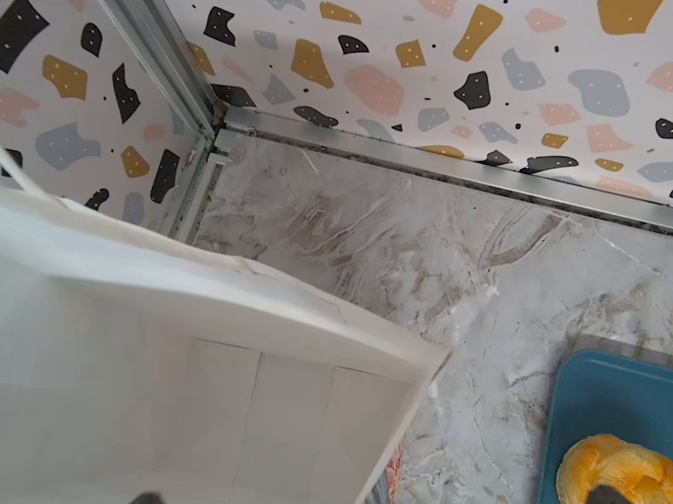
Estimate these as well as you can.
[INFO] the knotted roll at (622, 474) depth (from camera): 28.3 cm.
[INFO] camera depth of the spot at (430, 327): 38.8 cm.
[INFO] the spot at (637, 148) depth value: 36.9 cm.
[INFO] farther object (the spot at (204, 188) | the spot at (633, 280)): The spot at (204, 188).
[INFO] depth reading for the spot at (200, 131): 51.6 cm.
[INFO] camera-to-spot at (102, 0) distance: 37.3 cm.
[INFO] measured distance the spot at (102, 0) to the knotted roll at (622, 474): 52.6 cm.
